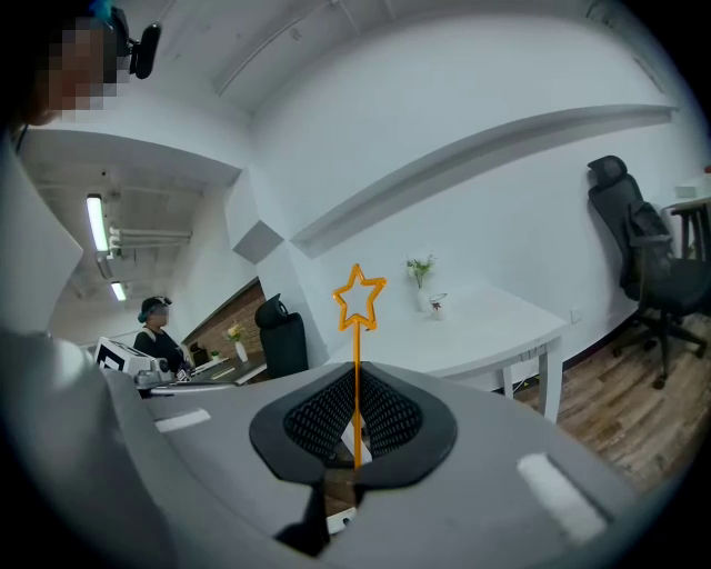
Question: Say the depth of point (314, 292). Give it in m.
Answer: 1.084

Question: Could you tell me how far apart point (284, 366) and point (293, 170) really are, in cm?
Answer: 126.9

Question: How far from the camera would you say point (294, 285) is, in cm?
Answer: 103.7

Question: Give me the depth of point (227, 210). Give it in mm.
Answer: 1091

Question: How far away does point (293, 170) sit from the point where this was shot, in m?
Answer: 0.996

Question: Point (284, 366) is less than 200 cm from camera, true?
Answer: Yes

